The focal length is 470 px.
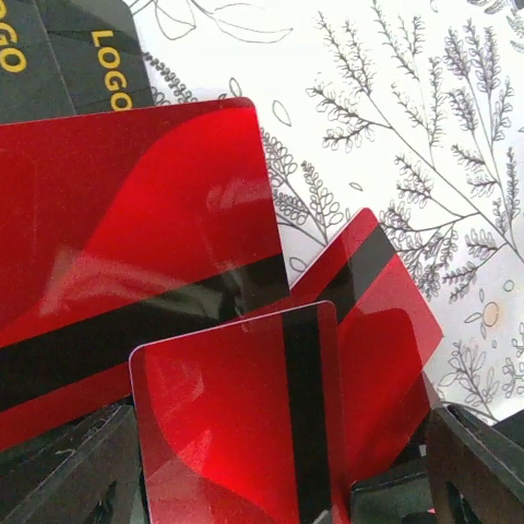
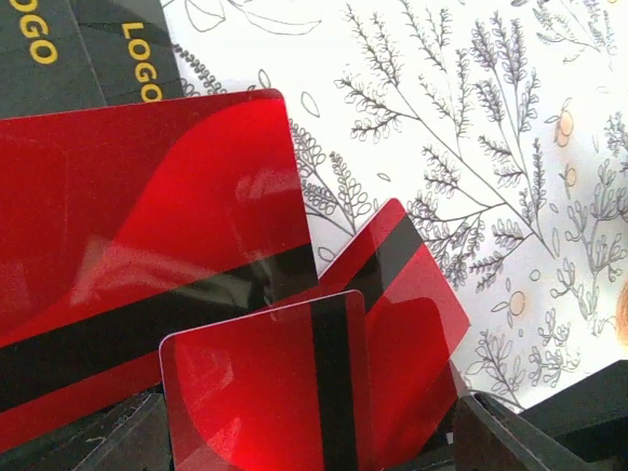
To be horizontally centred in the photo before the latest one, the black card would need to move right.
